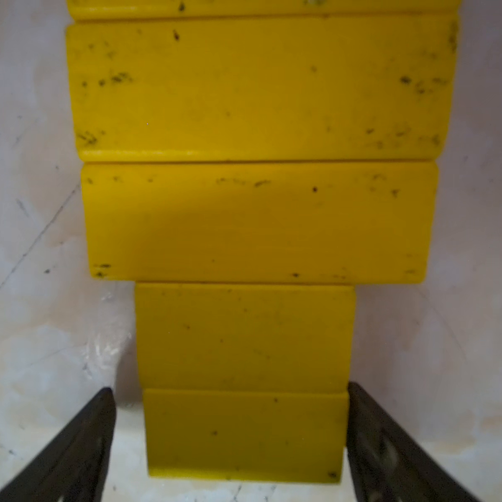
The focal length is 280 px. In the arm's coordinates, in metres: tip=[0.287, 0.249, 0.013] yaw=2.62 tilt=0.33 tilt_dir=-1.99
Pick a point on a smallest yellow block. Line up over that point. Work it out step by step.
Smallest yellow block: at (244, 435)
Spot straight below the gripper: (219, 409)
Gap right in the image ≈ 0.007 m
Gap up in the image ≈ 0.000 m
Image right, in the arm's axes = (cos(yaw), sin(yaw)) = (cos(2.62), sin(2.62)) = (-0.867, 0.498)
Image up, in the arm's axes = (-sin(yaw), cos(yaw)) = (-0.498, -0.867)
Move = gap right × image right + gap up × image up = 0.007 × (-0.867, 0.498) + 0.000 × (-0.498, -0.867) = (-0.006, 0.003) m
New position = tip + move = (0.287, 0.249) + (-0.006, 0.003) = (0.281, 0.252) m
Length of the move = √((-0.006)² + 0.003²) = 0.007 m
Lined up to begin with (within 0.02 m)? 0.007 < 0.02, so yes
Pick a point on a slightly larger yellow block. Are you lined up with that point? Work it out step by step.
Slightly larger yellow block: at (244, 337)
Spot straight below the gripper: (219, 409)
Gap right in the image ≈ 0.006 m
Gap up in the image ≈ 0.029 m
Image right, in the arm's axes = (cos(yaw), sin(yaw)) = (cos(2.62), sin(2.62)) = (-0.867, 0.498)
Image up, in the arm's axes = (-sin(yaw), cos(yaw)) = (-0.498, -0.867)
Move = gap right × image right + gap up × image up = 0.006 × (-0.867, 0.498) + 0.029 × (-0.498, -0.867) = (-0.020, -0.022) m
New position = tip + move = (0.287, 0.249) + (-0.020, -0.022) = (0.267, 0.227) m
Length of the move = √((-0.020)² + (-0.022)²) = 0.030 m
Lined up (within 0.02 m)? 0.030 ≥ 0.02, so no
